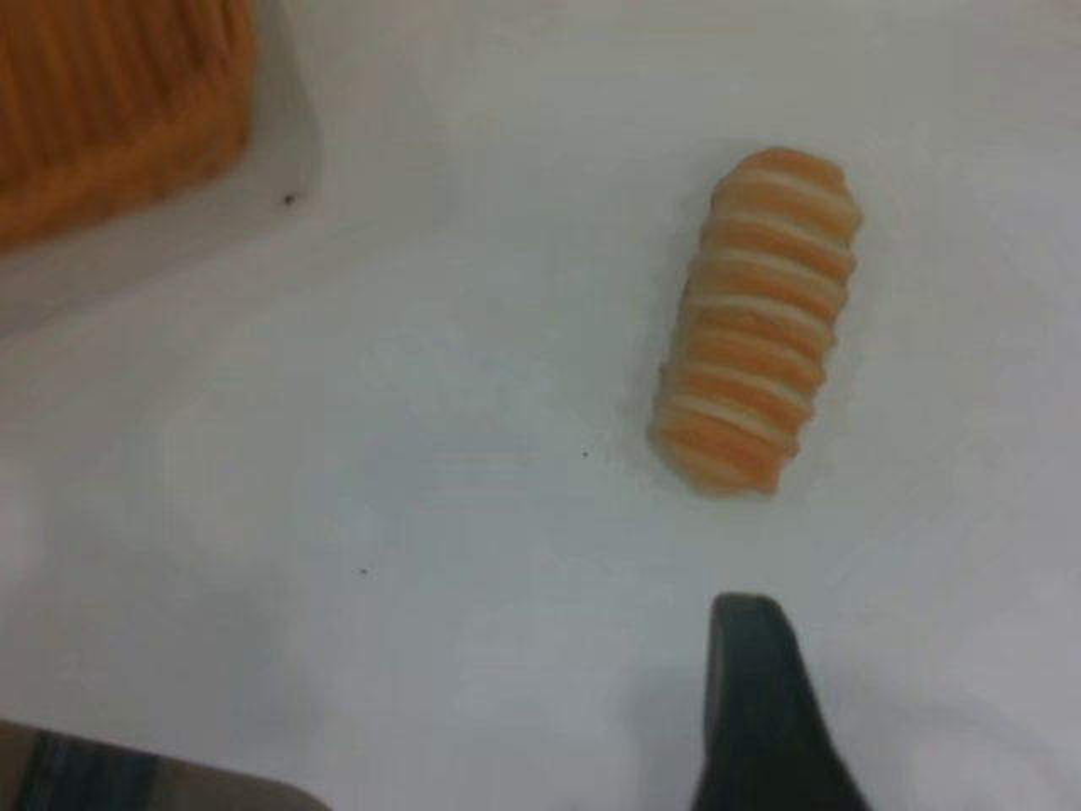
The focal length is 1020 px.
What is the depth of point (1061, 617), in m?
0.404
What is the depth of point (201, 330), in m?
0.450
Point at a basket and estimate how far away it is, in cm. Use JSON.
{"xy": [125, 93], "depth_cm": 45.1}
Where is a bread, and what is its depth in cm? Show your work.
Position in the image: (774, 262)
Edges: (711, 491), (804, 154)
Span in the image = √((804 − 711)² + (491 − 154)²) = 350 px
Real span ≈ 14.3 cm
Distance from the camera = focal length × real span / span in the image = 1020 × 14.3 / 350 = 41.7 cm
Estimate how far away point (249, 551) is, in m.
0.425
